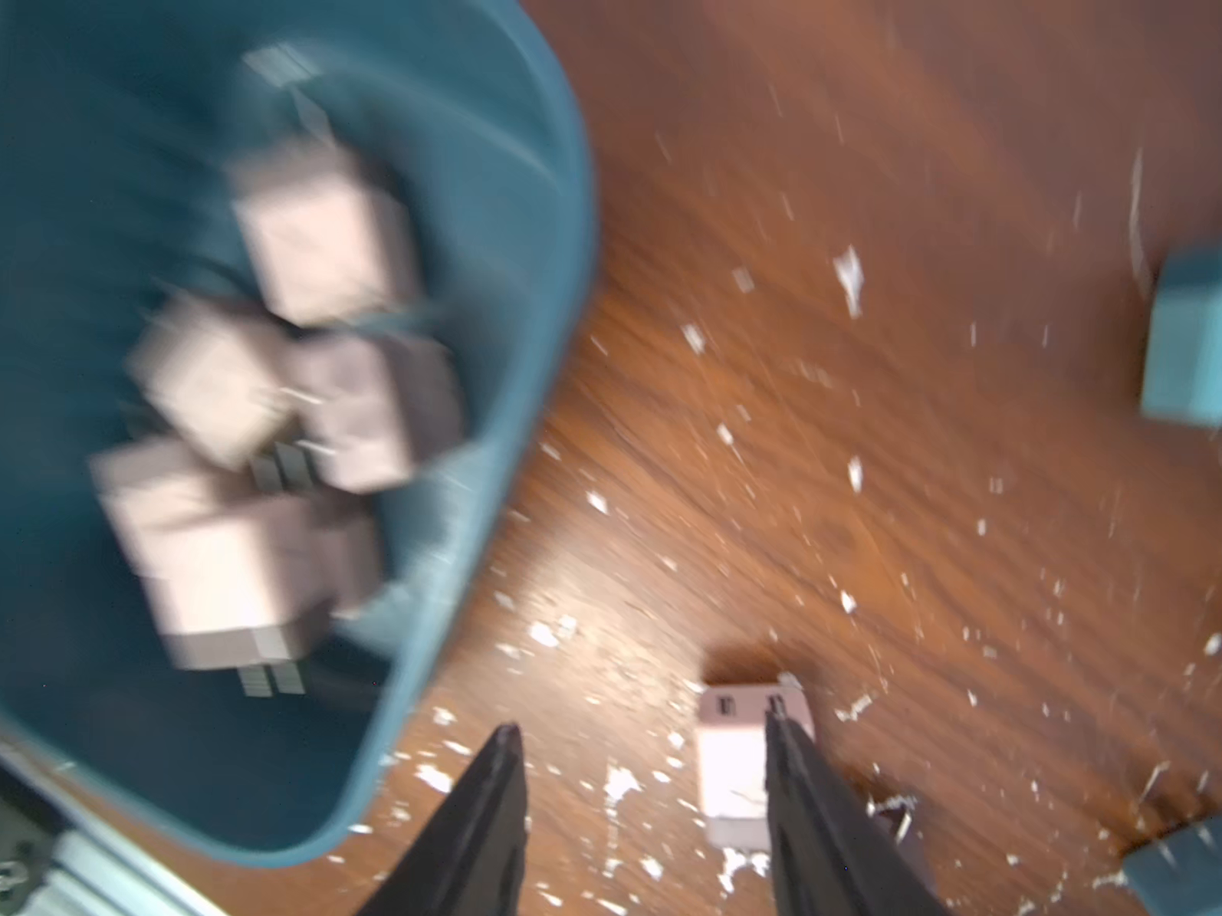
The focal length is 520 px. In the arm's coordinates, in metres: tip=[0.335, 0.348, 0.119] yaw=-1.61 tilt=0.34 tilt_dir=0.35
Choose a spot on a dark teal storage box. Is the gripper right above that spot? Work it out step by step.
Dark teal storage box: pixel (126, 93)
Going straight down, the gripper lands at: (665, 565)
Gap right in the picture: about -0.170 m
Gap up in the picture: about 0.145 m
Picture right, in the arm's axes = (cos(yaw), sin(yaw)) = (cos(-1.61), sin(-1.61)) = (-0.039, -0.999)
Picture up, in the arm's axes = (-sin(yaw), cos(yaw)) = (0.999, -0.039)
Move = gap right * picture right + gap up * picture up = -0.170 * (-0.039, -0.999) + 0.145 * (0.999, -0.039) = (0.151, 0.164) m
Goal = tip + move = (0.335, 0.348) + (0.151, 0.164) = (0.486, 0.512) m
Length of the move = sqrt(0.151^2 + 0.164^2) = 0.223 m
Lined up (within 0.02 m)? 0.223 >= 0.02, so no
